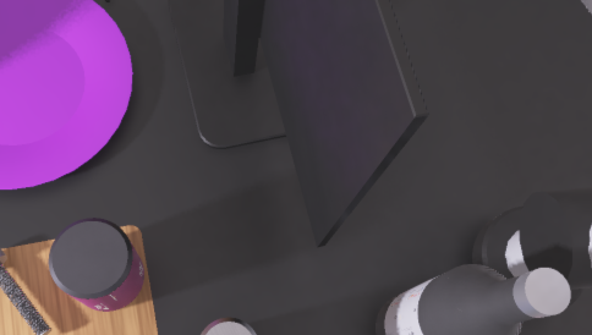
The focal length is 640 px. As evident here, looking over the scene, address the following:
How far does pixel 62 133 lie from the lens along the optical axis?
2.324ft

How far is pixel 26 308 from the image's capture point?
2.067ft

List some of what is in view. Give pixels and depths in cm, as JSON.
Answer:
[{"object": "plate", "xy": [10, 83], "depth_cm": 72.2}, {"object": "bottle", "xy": [466, 314], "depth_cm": 48.1}]

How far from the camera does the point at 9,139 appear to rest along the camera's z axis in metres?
0.70

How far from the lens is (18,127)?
27.83 inches

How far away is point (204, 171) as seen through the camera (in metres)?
0.72

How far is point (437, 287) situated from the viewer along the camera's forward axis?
0.52m

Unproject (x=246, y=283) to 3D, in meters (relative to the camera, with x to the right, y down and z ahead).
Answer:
(-0.054, 0.124, 0.686)

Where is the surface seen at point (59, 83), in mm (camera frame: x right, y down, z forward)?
(-270, -95, 729)

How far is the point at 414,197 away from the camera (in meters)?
0.74

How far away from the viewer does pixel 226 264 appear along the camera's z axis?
27.18 inches
